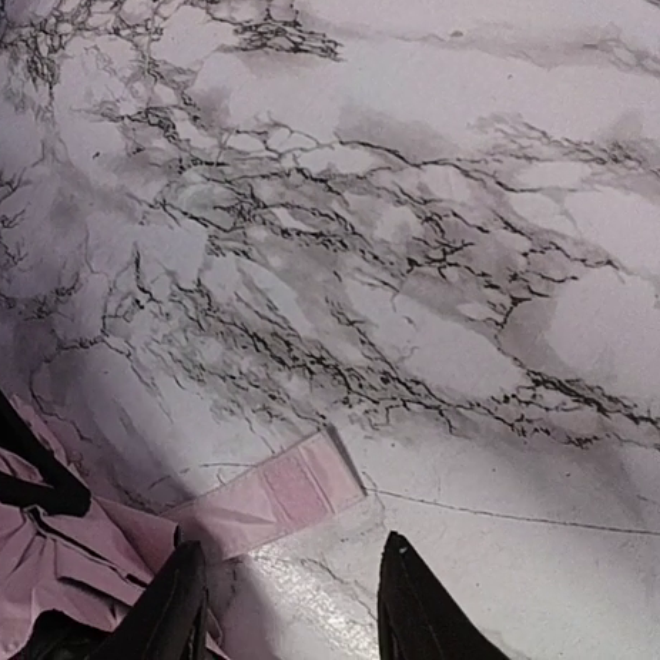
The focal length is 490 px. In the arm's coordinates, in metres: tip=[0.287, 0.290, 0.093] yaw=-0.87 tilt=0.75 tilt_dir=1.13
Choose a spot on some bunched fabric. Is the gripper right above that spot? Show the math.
Bunched fabric: pixel (13, 560)
Spot straight below the gripper: (372, 501)
Gap right in the image ~ -0.120 m
Gap up in the image ~ -0.026 m
Image right, in the arm's axes = (cos(yaw), sin(yaw)) = (cos(-0.87), sin(-0.87)) = (0.645, -0.764)
Image up, in the arm's axes = (-sin(yaw), cos(yaw)) = (0.764, 0.645)
Move = gap right * image right + gap up * image up = -0.120 * (0.645, -0.764) + (-0.026) * (0.764, 0.645) = (-0.097, 0.075) m
New position = tip + move = (0.287, 0.290) + (-0.097, 0.075) = (0.190, 0.365) m
Length of the move = sqrt((-0.097)**2 + 0.075**2) = 0.123 m
Lined up (within 0.02 m)? 0.123 >= 0.02, so no
